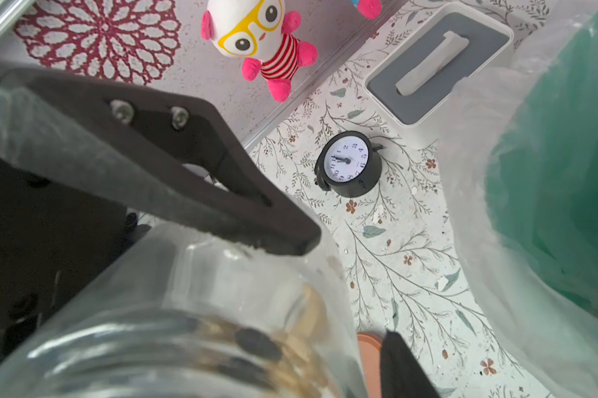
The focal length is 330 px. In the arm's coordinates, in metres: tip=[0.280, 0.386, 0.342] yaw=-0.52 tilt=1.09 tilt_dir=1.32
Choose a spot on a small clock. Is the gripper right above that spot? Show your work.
Small clock: at (348, 169)
Going straight down, the gripper lands at: (464, 378)
Error right in the image ≈ -0.104 m
Error up in the image ≈ 0.240 m
Image right, in the arm's axes = (cos(yaw), sin(yaw)) = (cos(-0.52), sin(-0.52)) = (0.868, -0.497)
Image up, in the arm's axes = (-sin(yaw), cos(yaw)) = (0.497, 0.868)
Move = error right × image right + error up × image up = -0.104 × (0.868, -0.497) + 0.240 × (0.497, 0.868) = (0.029, 0.260) m
Target = tip + move = (0.280, 0.386) + (0.029, 0.260) = (0.309, 0.646) m
Length of the move = √(0.029² + 0.260²) = 0.262 m
Lined up (within 0.02 m)? 0.262 ≥ 0.02, so no
